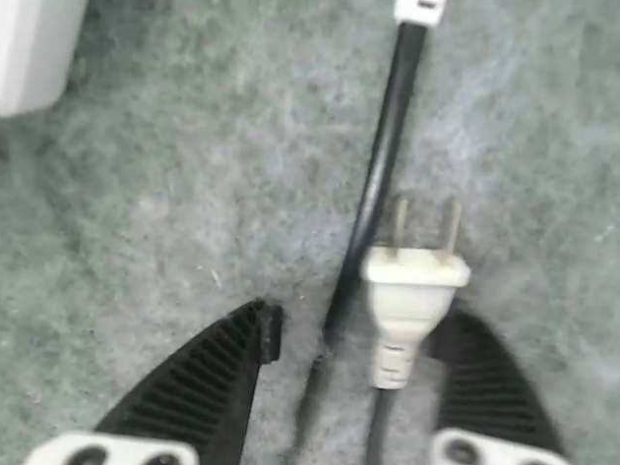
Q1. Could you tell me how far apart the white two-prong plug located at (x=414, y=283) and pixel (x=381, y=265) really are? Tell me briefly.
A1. Roughly 0.9cm in a straight line.

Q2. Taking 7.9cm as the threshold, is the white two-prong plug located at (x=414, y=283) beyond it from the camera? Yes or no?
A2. Yes.

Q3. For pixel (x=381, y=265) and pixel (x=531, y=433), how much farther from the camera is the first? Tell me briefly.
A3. About 2.1cm further away.

